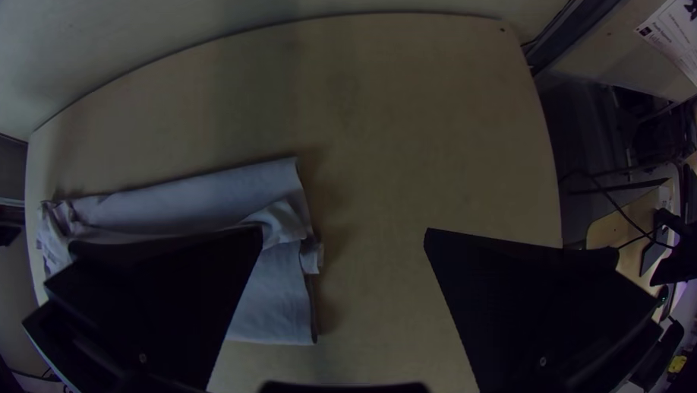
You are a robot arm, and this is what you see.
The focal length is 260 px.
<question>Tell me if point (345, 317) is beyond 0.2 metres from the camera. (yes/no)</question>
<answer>yes</answer>
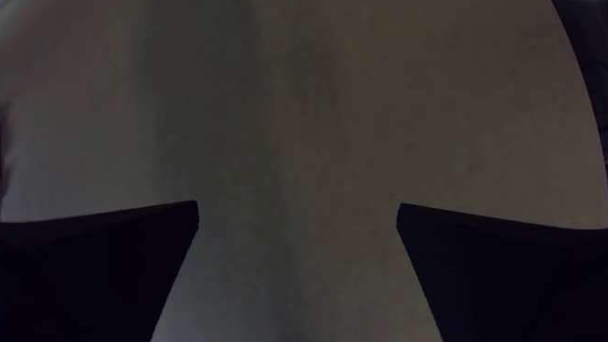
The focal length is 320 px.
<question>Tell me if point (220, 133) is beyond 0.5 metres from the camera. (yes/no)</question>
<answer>no</answer>
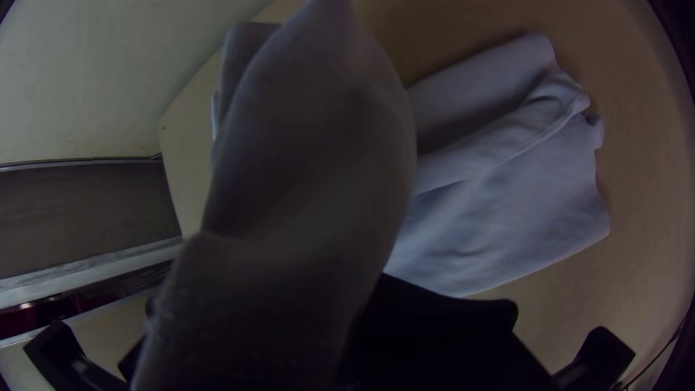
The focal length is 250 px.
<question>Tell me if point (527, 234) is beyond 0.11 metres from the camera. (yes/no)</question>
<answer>yes</answer>
